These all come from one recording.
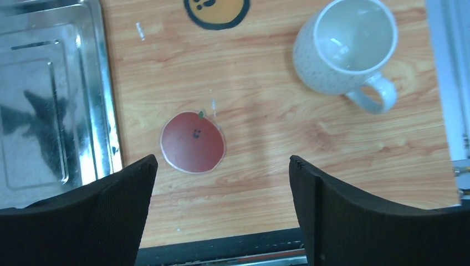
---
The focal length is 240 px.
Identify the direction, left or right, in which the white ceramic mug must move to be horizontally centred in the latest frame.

Left

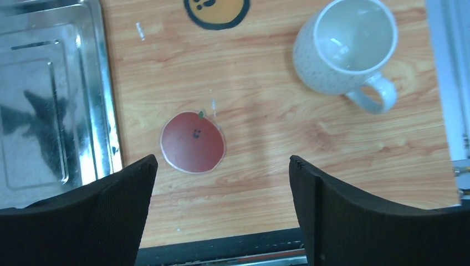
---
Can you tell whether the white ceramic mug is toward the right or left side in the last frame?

Right

